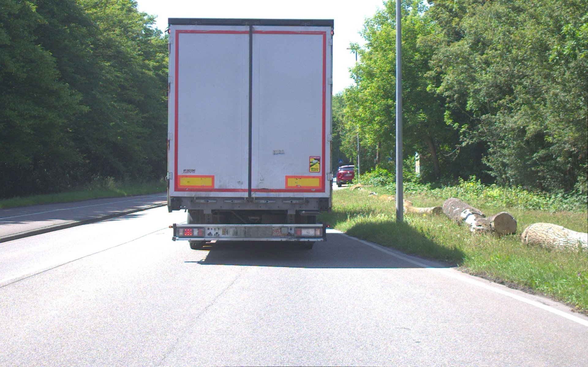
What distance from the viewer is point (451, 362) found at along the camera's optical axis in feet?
26.6

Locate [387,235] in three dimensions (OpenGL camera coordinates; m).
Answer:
(1.89, -1.10, -20.76)

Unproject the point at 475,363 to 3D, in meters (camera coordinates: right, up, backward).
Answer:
(1.41, -1.41, -8.09)

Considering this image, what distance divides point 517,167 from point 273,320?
38227mm

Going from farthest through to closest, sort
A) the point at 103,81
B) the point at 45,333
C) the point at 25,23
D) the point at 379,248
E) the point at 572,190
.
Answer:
the point at 103,81 → the point at 25,23 → the point at 572,190 → the point at 379,248 → the point at 45,333

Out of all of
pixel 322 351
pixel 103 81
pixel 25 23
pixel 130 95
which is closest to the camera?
pixel 322 351

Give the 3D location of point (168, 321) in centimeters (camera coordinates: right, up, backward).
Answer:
(-121, -138, -1025)

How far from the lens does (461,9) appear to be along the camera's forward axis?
47.3m

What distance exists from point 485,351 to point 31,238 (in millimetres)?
17824

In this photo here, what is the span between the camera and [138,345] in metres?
8.89

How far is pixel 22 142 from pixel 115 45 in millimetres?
24473

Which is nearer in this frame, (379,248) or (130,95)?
(379,248)

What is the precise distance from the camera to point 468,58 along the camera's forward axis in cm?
4102

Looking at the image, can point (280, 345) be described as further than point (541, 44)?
No

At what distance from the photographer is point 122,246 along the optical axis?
1959 centimetres

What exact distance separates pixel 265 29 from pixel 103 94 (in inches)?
1723

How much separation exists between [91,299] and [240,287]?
1.98 metres

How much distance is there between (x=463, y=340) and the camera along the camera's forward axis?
9.10 m

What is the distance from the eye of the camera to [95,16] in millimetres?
56406

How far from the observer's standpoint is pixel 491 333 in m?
9.52

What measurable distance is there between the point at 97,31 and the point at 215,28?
42.9 m

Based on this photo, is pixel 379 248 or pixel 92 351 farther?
pixel 379 248

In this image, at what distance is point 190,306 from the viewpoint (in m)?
11.3
